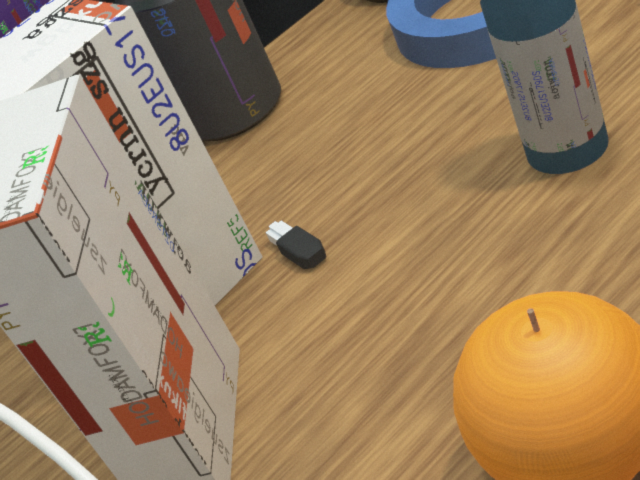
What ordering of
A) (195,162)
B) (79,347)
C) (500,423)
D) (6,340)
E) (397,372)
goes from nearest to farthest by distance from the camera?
1. (500,423)
2. (79,347)
3. (397,372)
4. (195,162)
5. (6,340)

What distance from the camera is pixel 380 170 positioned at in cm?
64.9

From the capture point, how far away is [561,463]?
0.395 meters

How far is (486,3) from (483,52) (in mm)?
154

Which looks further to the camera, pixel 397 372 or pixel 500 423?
pixel 397 372

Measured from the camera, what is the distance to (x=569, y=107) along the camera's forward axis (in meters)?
0.561

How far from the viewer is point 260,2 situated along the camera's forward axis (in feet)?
9.482

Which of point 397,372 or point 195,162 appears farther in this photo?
point 195,162

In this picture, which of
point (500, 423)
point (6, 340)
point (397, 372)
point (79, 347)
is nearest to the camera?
point (500, 423)

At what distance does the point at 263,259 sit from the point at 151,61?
0.139 metres

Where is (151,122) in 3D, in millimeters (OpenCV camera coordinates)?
(-84, -58, 550)

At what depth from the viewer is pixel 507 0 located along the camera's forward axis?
1.731 ft

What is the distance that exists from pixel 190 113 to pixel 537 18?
0.273 m

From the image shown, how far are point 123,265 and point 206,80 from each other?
27.0cm

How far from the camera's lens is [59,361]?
0.442 metres

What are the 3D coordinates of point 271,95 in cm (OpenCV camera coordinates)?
(-3.2, -9.6, 73.5)

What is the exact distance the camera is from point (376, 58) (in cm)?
74.6

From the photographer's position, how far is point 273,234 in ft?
2.045

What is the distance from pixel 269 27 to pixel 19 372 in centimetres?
222.3

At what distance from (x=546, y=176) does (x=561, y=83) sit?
2.32 inches

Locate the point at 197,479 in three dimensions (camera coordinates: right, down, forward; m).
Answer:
(-0.054, 0.106, 0.490)

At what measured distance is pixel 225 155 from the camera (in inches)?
28.43

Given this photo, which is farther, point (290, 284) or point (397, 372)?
point (290, 284)
